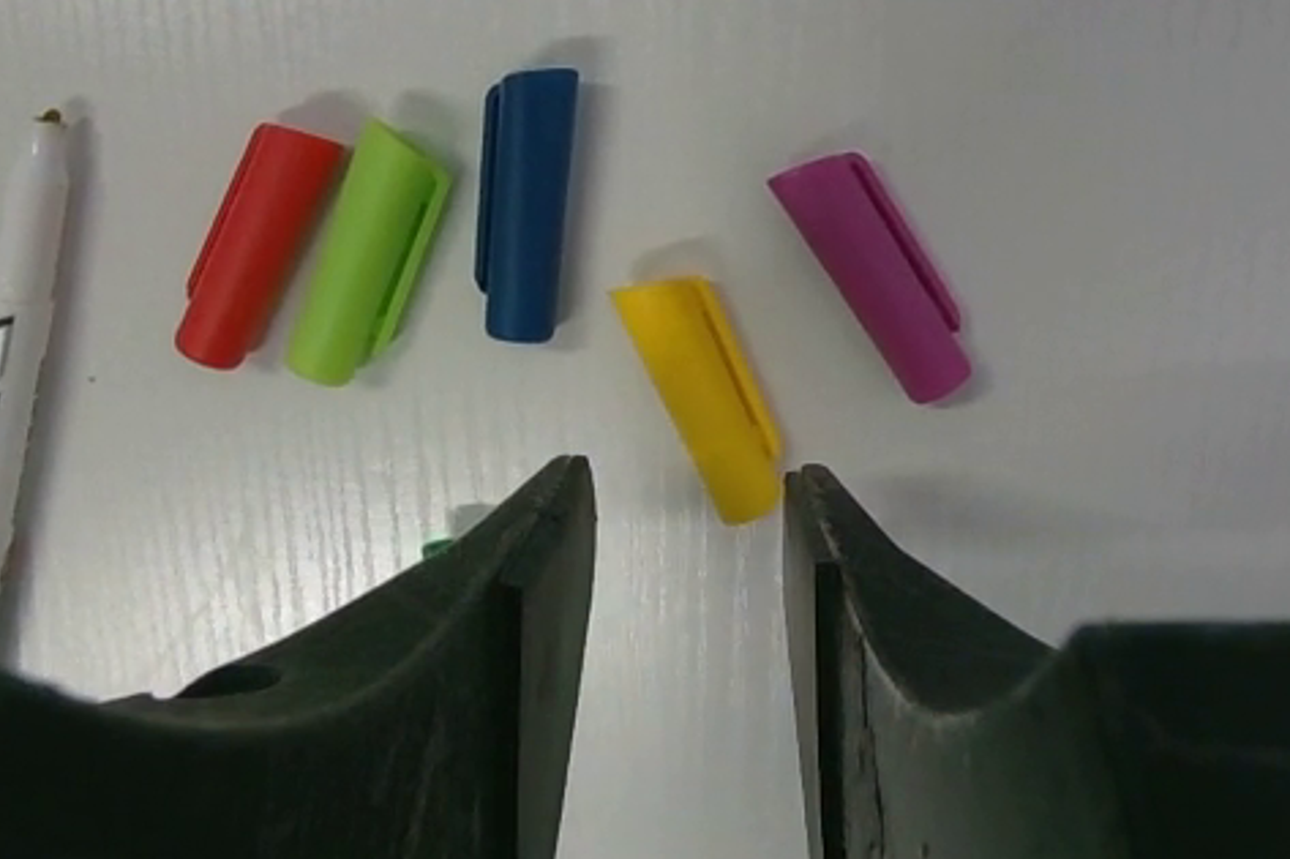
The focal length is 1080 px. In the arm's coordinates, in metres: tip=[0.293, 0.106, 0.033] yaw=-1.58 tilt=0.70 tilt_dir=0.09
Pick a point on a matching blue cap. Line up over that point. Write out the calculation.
Matching blue cap: at (530, 104)
Where the gripper would land: (721, 431)
Offset right in the image ≈ -0.028 m
Offset up in the image ≈ 0.050 m
Image right, in the arm's axes = (cos(yaw), sin(yaw)) = (cos(-1.58), sin(-1.58)) = (-0.009, -1.000)
Image up, in the arm's axes = (-sin(yaw), cos(yaw)) = (1.000, -0.009)
Move = offset right × image right + offset up × image up = -0.028 × (-0.009, -1.000) + 0.050 × (1.000, -0.009) = (0.050, 0.028) m
Target = tip + move = (0.293, 0.106) + (0.050, 0.028) = (0.343, 0.134) m
Distance to move = √(0.050² + 0.028²) = 0.057 m
Lined up before moving (within 0.02 m)? 0.057 ≥ 0.02, so no
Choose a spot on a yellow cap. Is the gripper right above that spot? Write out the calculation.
Yellow cap: at (675, 317)
Where the gripper would land: (721, 431)
Offset right in the image ≈ -0.007 m
Offset up in the image ≈ 0.018 m
Image right, in the arm's axes = (cos(yaw), sin(yaw)) = (cos(-1.58), sin(-1.58)) = (-0.009, -1.000)
Image up, in the arm's axes = (-sin(yaw), cos(yaw)) = (1.000, -0.009)
Move = offset right × image right + offset up × image up = -0.007 × (-0.009, -1.000) + 0.018 × (1.000, -0.009) = (0.018, 0.007) m
Target = tip + move = (0.293, 0.106) + (0.018, 0.007) = (0.311, 0.113) m
Distance to move = √(0.018² + 0.007²) = 0.019 m
Lined up (within 0.02 m)? 0.019 < 0.02, so yes
